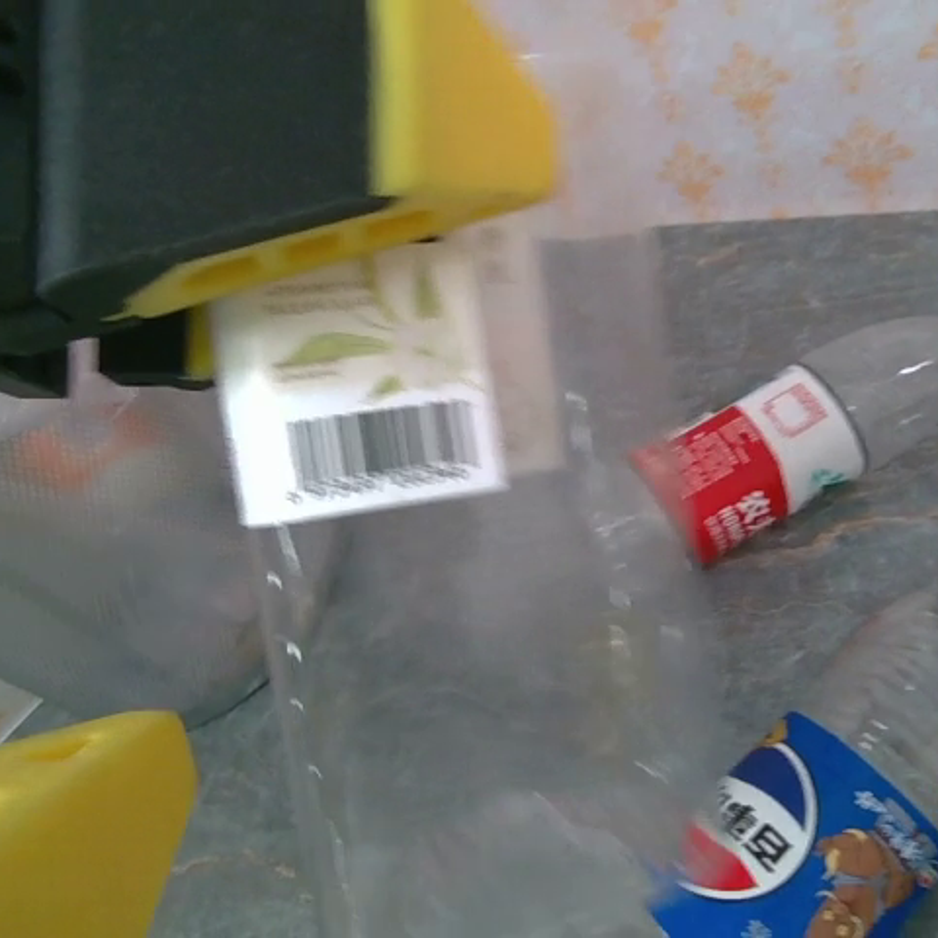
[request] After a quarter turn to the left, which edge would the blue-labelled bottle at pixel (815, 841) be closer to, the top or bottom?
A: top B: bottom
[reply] A: top
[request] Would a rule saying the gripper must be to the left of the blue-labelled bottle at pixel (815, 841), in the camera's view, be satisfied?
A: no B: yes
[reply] B: yes
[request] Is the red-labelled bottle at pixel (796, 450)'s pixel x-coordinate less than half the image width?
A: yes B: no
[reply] B: no
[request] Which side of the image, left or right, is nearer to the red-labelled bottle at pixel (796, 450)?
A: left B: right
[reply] B: right
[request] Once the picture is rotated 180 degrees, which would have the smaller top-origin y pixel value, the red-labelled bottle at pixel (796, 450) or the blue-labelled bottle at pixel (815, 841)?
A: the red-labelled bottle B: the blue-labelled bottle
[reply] B: the blue-labelled bottle
